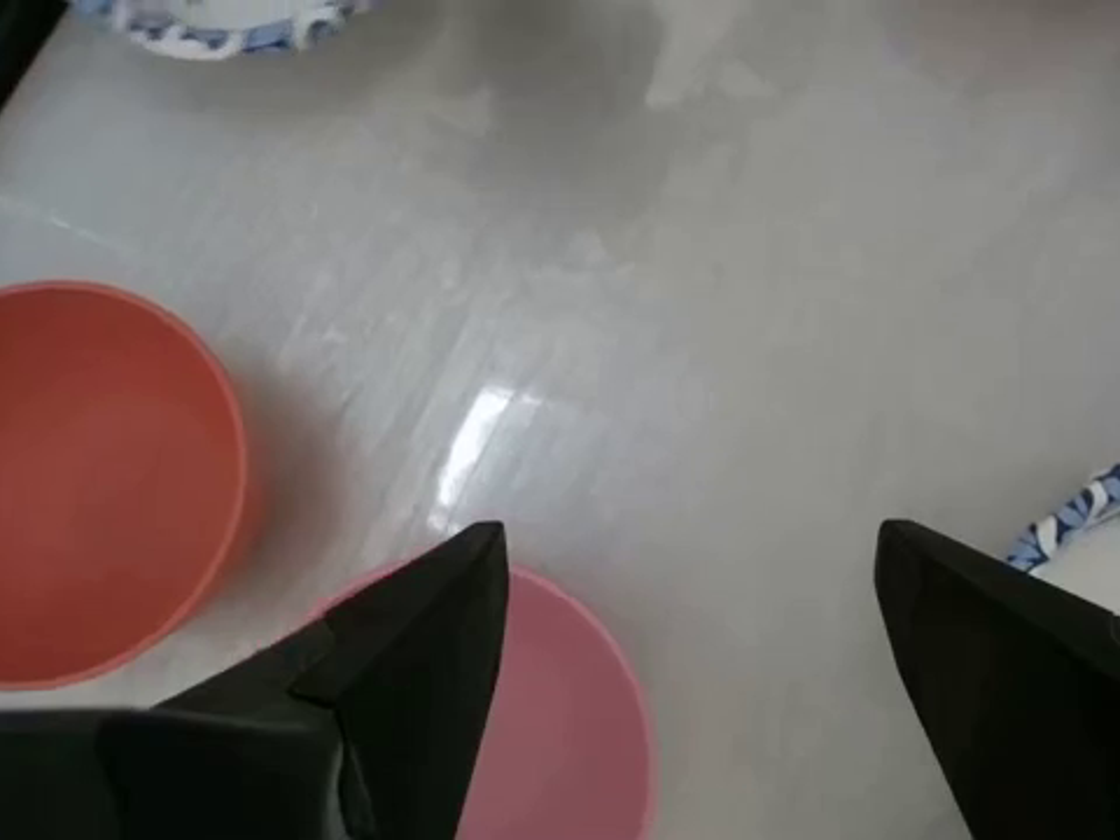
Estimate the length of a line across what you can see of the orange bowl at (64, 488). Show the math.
Physical size ≈ 15.1 cm
Edges: (64, 283), (64, 682)
Size in pixels = 682 - 283 = 399 px
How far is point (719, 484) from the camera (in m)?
0.362
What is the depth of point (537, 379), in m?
0.365
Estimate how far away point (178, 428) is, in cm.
33.6
